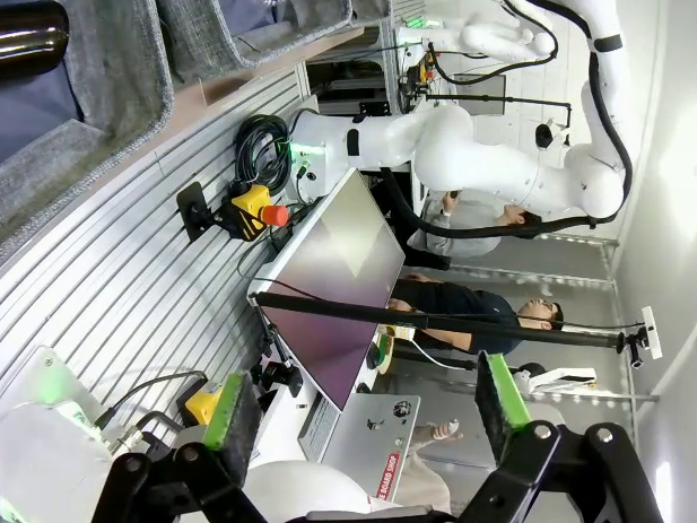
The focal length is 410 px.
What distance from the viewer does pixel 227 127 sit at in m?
0.686

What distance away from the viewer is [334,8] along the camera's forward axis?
1.626 feet

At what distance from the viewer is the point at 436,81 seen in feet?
7.217

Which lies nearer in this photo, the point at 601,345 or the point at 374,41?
the point at 601,345

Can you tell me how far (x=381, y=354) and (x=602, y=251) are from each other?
3.261 meters

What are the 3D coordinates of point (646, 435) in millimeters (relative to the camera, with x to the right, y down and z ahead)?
(2158, 1252, 2204)

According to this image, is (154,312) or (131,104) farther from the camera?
(154,312)

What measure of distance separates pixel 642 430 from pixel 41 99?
345.8 centimetres

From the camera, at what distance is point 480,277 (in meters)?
3.489

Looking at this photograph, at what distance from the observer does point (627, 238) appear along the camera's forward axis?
10.722ft

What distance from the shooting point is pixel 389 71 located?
1.744 m

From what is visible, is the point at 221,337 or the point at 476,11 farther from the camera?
the point at 476,11

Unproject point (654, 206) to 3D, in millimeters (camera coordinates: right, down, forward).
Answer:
(2504, -461, 2670)

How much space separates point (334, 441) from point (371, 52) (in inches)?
63.88

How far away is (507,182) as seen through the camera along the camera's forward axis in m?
0.714

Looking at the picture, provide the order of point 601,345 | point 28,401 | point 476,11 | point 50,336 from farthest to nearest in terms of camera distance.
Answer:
point 476,11, point 601,345, point 50,336, point 28,401

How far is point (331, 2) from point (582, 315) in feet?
10.829

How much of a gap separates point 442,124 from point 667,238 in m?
2.756

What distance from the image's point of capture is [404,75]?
1.797 m

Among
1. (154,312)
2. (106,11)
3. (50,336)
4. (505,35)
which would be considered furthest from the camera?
(505,35)

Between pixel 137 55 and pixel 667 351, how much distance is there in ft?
10.329

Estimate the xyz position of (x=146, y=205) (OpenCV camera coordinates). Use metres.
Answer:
(-0.289, -0.081, 0.534)

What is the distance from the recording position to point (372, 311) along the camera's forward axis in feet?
1.907
